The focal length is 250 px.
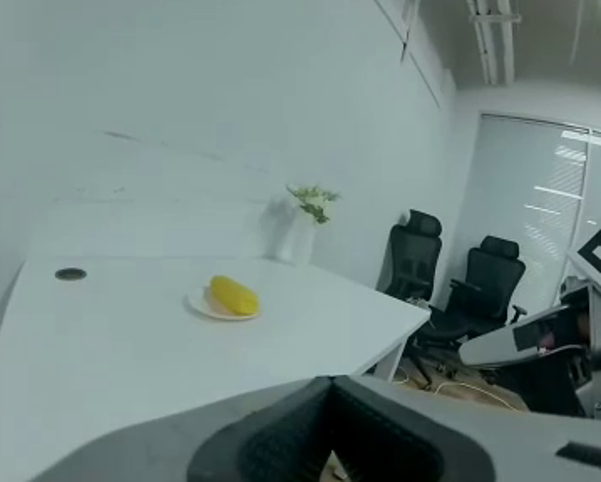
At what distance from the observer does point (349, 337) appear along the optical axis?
1.554 feet

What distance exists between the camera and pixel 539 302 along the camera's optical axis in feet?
6.015

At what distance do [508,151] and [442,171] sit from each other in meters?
0.747

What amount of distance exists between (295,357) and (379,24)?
168.4 centimetres

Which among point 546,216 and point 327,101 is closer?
point 327,101

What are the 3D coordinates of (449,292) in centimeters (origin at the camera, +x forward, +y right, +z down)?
(243.1, 160.8, 54.7)

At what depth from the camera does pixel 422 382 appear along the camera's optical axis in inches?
62.96

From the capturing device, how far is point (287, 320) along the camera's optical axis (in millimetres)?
504

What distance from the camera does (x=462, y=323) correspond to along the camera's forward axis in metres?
1.670

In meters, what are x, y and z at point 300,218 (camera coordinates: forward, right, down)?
(0.993, -0.001, -0.089)

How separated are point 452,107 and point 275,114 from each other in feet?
8.389

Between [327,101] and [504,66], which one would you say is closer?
[327,101]

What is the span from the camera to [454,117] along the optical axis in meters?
2.419

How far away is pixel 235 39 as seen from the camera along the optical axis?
27.30 inches

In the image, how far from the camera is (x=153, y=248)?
69.7cm

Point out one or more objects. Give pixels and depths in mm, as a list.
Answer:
- white vase [293, 235]: 1036 mm
- yellow corn [231, 295]: 479 mm
- glossy white worktop [107, 365]: 259 mm

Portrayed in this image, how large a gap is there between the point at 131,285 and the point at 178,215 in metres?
0.290

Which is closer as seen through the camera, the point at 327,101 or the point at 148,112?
the point at 148,112
